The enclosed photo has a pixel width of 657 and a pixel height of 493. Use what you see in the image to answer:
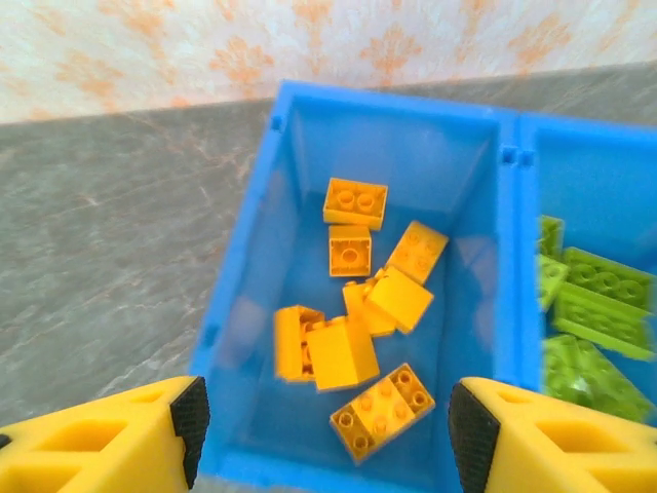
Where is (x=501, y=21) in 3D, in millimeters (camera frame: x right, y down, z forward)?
(161, -205, 362)

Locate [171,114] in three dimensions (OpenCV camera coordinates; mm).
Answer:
(-152, -133, 403)

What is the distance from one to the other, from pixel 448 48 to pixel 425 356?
28.8 centimetres

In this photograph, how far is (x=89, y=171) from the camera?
0.376 m

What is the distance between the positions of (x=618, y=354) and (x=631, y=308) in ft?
0.115

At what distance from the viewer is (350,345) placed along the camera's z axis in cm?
25.9

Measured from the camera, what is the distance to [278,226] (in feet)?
0.896

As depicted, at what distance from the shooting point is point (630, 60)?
41.4 cm

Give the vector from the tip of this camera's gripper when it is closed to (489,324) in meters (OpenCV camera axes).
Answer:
(0.084, 0.005, 0.113)

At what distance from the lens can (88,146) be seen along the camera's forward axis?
388mm

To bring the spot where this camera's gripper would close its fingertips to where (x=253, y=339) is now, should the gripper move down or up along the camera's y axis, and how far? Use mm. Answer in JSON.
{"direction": "down", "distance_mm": 23}

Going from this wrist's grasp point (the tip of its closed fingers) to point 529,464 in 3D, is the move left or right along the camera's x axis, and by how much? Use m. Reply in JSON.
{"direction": "right", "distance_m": 0.030}

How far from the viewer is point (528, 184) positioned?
0.751 ft

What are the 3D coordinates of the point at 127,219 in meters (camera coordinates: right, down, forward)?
(-0.172, -0.025, 0.353)

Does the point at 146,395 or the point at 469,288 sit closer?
the point at 146,395

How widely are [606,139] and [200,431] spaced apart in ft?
0.895

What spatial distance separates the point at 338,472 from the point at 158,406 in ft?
0.601

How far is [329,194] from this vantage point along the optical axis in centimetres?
32.7

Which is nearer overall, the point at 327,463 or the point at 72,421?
the point at 72,421

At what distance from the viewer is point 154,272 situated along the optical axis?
33.2 centimetres

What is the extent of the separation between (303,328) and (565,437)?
8.42 inches

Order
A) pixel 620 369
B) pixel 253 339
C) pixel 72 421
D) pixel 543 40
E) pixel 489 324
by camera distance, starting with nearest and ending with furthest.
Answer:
pixel 72 421 → pixel 489 324 → pixel 253 339 → pixel 620 369 → pixel 543 40

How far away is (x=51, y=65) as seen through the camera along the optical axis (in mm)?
362

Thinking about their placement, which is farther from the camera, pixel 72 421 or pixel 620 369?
pixel 620 369

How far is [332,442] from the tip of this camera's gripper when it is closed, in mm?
204

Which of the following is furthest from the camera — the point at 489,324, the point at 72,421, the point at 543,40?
the point at 543,40

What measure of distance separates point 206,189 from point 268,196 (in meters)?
0.144
